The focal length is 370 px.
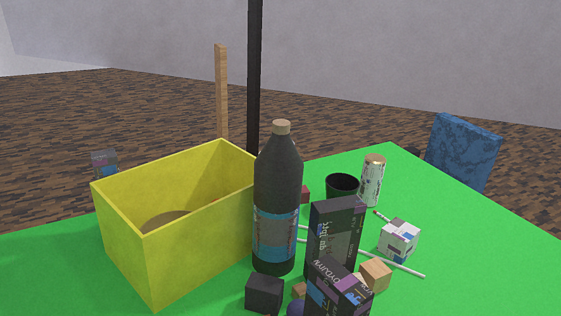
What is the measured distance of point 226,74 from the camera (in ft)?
6.635

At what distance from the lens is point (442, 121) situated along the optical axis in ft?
6.333

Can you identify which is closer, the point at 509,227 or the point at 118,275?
the point at 118,275

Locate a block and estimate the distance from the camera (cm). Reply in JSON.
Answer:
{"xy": [375, 274], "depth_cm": 68.4}

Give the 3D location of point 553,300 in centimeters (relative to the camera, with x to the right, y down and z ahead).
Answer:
(52.4, 27.3, 70.9)

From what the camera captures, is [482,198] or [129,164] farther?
[129,164]

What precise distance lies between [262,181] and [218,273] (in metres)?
0.228

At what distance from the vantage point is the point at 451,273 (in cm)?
75.5

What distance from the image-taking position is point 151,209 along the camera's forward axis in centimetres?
79.0

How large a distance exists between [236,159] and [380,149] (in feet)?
1.927

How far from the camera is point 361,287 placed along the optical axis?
19.40 inches

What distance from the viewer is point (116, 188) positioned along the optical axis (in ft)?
2.328

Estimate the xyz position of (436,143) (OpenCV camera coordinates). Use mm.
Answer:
(843, -77, 1990)

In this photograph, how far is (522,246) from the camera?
2.759ft

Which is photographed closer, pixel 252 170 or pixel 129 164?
pixel 252 170

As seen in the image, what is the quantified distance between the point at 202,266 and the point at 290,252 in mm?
167

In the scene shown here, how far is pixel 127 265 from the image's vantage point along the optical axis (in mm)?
662

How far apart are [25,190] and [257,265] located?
2.229 m

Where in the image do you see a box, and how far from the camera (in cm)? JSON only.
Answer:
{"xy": [264, 294], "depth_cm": 62.0}

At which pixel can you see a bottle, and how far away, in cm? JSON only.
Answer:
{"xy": [277, 202], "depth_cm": 63.3}
